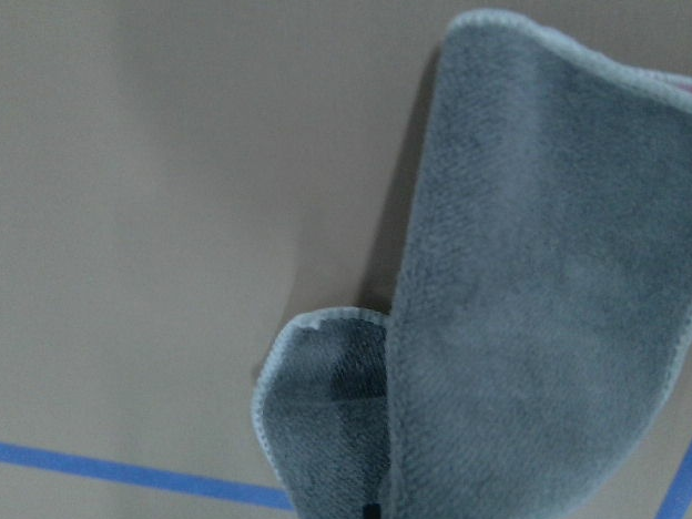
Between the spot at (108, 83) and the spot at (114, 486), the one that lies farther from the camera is the spot at (114, 486).
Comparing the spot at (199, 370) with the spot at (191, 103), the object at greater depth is the spot at (199, 370).
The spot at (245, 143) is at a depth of 17 centimetres.
